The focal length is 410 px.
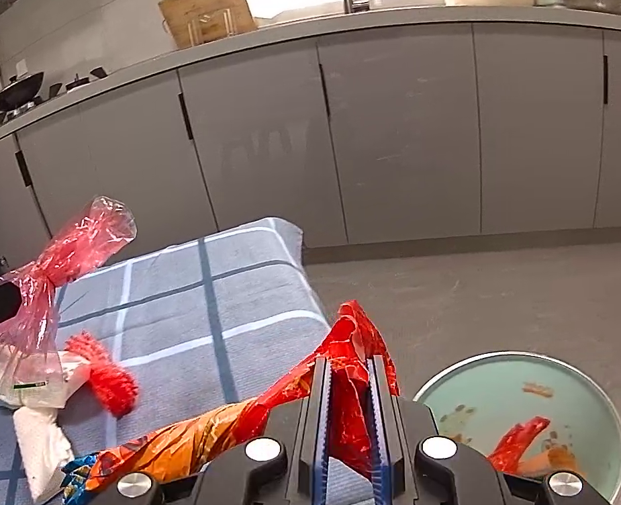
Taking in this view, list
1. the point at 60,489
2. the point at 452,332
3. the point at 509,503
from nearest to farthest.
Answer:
the point at 509,503 < the point at 60,489 < the point at 452,332

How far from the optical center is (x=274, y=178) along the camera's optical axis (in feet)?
4.11

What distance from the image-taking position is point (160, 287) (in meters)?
0.46

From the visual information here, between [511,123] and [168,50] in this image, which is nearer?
[511,123]

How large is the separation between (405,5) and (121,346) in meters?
1.56

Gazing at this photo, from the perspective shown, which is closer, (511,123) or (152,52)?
(511,123)

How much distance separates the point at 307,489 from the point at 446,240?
1.28 m

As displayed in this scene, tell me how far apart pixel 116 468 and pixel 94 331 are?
330 millimetres

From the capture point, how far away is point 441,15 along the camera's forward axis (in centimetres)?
91.9

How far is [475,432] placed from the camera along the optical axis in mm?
436

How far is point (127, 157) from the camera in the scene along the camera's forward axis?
4.222 feet

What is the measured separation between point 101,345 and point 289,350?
0.668 feet

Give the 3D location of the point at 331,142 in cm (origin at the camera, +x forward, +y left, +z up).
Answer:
(116.4, -5.7, 31.8)

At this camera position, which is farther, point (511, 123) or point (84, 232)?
point (511, 123)

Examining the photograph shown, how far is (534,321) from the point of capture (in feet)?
3.17

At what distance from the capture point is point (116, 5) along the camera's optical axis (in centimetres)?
152.4

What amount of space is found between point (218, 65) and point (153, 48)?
78.3 cm

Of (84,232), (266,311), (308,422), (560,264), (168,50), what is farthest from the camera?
(168,50)

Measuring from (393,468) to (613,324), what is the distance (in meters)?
1.13

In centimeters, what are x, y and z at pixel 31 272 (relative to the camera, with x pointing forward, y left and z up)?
(18.0, 14.6, -0.9)

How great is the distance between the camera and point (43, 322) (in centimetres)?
17.7

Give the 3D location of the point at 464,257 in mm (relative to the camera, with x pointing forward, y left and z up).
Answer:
(1275, -495, -14)

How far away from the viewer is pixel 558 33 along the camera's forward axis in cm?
87.0
